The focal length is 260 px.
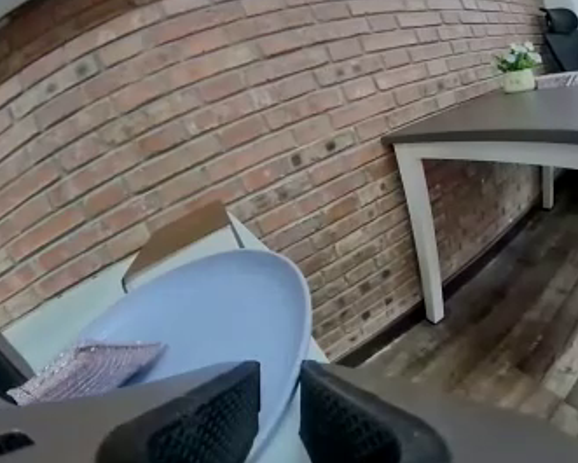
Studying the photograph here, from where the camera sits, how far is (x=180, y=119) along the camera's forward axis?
0.584 meters

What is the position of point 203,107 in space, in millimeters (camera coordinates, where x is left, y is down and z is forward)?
(209, -306, 597)

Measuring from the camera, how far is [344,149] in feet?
2.495

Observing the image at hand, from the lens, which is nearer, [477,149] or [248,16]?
[477,149]

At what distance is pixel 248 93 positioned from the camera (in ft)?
2.058

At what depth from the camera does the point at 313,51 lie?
0.661m

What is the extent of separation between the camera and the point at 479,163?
39.94 inches

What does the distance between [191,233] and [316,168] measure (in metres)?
0.474

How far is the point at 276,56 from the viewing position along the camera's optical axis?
62.9 centimetres

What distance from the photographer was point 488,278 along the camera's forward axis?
109.7cm

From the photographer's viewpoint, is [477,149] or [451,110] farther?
[451,110]

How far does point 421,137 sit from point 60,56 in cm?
94.9

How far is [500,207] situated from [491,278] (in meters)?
0.373

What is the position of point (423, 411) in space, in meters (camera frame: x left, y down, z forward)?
(-0.040, 0.052, 0.064)

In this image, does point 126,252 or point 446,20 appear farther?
point 446,20

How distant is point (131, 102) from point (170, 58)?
142 millimetres

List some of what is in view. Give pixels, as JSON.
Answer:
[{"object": "scrubber", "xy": [86, 373]}]

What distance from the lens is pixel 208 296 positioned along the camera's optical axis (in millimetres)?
226
